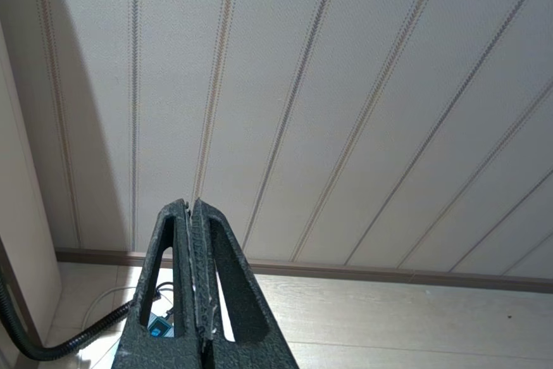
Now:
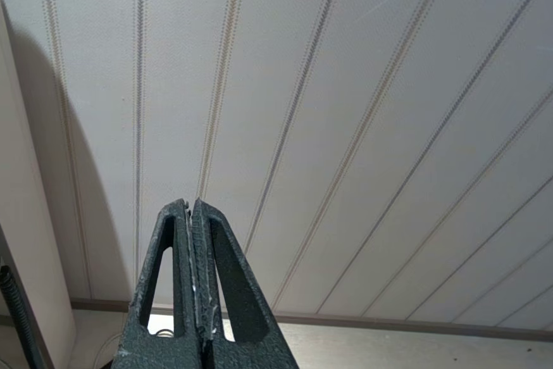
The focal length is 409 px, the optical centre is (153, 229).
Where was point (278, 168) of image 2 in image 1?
[317, 43]
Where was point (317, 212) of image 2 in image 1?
[361, 114]
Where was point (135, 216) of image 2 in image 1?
[131, 125]
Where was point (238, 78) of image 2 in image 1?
out of view
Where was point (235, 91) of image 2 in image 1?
out of view
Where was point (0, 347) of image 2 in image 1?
out of view
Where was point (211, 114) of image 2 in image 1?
out of view
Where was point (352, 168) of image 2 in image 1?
[413, 40]
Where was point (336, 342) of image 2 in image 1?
[368, 298]
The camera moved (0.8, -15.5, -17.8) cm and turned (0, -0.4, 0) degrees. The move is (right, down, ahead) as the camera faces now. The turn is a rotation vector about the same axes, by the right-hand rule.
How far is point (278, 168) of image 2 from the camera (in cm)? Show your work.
Match in image 1: (317, 43)
Lens distortion: small
Without the rotation = (317, 43) rotated by (0, 0.4, 0) degrees = (320, 42)
Disparity in y = 42 - 168 = -126 px
Pixels from centre = 42 - 229 = -187 px
Depth = (focal length · move down - pixels from centre · move ahead) / disparity = (409 · (-15.5) - (-187) · (-17.8)) / (-126) = (-6339.5 - 3328.6) / (-126) = -9668.1 / (-126) = 76.7 cm
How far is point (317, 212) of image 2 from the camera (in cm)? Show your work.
Match in image 1: (361, 114)
Lens distortion: small
Without the rotation = (361, 114) rotated by (0, 0.4, 0) degrees = (365, 114)
Disparity in y = 114 - 212 = -98 px
Pixels from centre = 114 - 229 = -115 px
Depth = (focal length · move down - pixels from centre · move ahead) / disparity = (409 · (-15.5) - (-115) · (-17.8)) / (-98) = (-6339.5 - 2047) / (-98) = -8386.5 / (-98) = 85.6 cm
